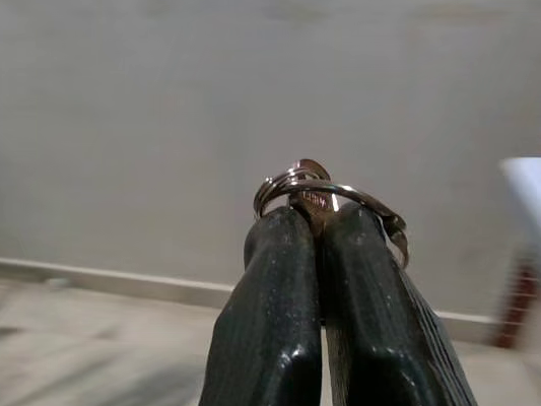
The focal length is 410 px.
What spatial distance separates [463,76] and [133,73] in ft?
2.234

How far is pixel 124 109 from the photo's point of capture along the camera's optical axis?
3.104 feet

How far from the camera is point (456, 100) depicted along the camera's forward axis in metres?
0.799

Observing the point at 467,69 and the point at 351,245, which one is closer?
the point at 351,245

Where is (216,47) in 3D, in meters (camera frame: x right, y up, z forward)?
(-0.110, 0.318, 0.841)

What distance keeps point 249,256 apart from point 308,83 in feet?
2.630

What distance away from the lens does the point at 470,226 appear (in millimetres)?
891

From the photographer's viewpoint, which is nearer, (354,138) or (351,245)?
(351,245)

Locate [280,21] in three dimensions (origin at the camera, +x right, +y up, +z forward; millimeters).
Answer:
(20, 355, 807)

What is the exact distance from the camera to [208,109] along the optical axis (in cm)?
90.2

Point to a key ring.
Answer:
[311,190]

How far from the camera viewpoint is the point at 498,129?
2.635 ft

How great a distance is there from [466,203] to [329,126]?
1.105ft

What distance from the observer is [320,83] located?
83.5cm

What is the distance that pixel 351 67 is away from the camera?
2.669 feet

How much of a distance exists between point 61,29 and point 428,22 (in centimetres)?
75.7

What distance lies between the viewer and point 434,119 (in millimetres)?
816
